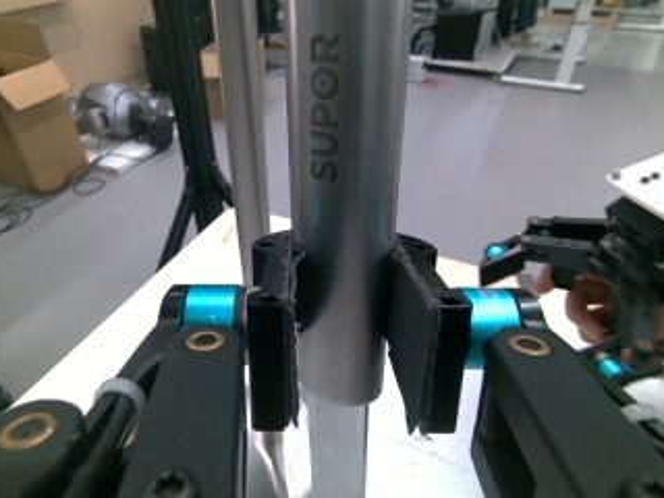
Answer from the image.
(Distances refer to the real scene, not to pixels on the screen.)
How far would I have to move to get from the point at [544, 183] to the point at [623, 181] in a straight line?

~1.91 m

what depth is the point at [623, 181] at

~0.28 m

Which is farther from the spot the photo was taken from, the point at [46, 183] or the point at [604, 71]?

the point at [604, 71]

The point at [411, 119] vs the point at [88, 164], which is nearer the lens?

the point at [88, 164]

